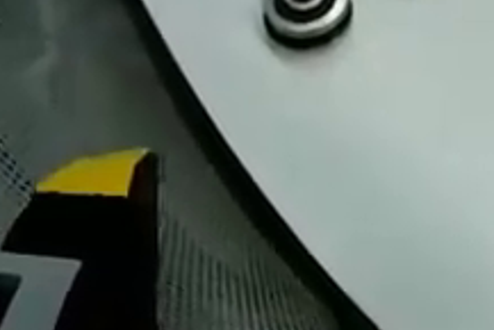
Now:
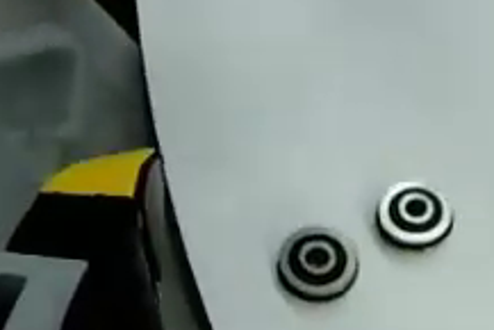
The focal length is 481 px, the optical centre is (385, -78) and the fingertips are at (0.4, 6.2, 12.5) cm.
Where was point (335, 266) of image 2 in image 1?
out of view
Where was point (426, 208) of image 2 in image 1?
out of view
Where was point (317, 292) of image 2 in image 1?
[309, 32]
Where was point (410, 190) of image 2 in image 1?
out of view
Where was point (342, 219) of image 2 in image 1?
out of view
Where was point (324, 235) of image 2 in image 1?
out of view
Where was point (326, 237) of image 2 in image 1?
out of view
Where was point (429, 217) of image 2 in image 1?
out of view
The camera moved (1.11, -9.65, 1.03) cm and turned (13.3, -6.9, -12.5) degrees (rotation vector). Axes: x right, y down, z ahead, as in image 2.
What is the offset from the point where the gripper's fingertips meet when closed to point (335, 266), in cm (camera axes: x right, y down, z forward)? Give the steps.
Match in image 1: out of view, so can't triangulate
Depth by eye: about 20.4 cm
Right of the camera: about -2.7 cm
Down from the camera: about 18.0 cm
From the fingertips = (right, down, depth) - fingertips = (-2.7, 18.0, 20.4) - (0.4, 6.2, 12.5) = (-3.1, 11.8, 7.9) cm
Is that point where the fingertips would close? no
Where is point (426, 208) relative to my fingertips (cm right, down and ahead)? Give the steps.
Match in image 1: out of view, so can't triangulate
Depth by eye: about 23.7 cm
Right of the camera: about 2.3 cm
Down from the camera: about 16.1 cm
From the fingertips = (right, down, depth) - fingertips = (2.3, 16.1, 23.7) - (0.4, 6.2, 12.5) = (1.9, 9.9, 11.2) cm
Is that point where the fingertips would close? no
